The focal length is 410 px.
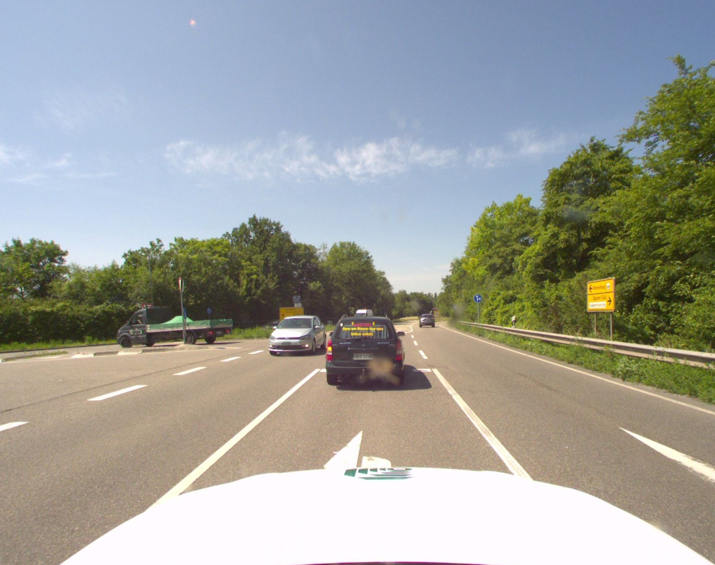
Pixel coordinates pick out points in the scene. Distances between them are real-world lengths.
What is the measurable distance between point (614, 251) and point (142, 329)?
24176 mm

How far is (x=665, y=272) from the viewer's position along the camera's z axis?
11.3 m

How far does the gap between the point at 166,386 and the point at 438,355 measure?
8690 mm

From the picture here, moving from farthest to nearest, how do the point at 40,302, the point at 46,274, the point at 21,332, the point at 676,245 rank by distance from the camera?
the point at 46,274
the point at 40,302
the point at 21,332
the point at 676,245

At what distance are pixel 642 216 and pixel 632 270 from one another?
2478 mm

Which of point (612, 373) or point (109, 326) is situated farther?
point (109, 326)

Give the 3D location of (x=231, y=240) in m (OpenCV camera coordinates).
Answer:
(-16.79, -5.41, 56.71)

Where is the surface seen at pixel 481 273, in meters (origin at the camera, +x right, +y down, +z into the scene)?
(12.38, -0.81, 40.75)

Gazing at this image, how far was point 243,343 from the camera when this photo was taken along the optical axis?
2318cm

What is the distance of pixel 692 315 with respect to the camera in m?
9.62

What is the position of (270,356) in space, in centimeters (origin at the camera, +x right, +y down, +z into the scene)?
(-308, 264, 1478)

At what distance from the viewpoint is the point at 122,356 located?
17.9 metres

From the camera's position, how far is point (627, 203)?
1412 cm

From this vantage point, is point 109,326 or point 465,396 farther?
point 109,326

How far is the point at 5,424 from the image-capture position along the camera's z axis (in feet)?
19.2

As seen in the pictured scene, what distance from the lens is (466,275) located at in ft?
173

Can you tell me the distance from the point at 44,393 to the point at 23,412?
5.92 ft

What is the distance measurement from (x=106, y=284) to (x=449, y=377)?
37.7 meters

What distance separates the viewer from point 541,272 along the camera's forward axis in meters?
23.3

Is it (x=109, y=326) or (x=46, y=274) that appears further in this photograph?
(x=46, y=274)

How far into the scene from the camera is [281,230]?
5926cm

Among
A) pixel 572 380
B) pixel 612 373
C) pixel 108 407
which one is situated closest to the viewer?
pixel 108 407

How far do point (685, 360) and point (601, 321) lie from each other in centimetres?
799
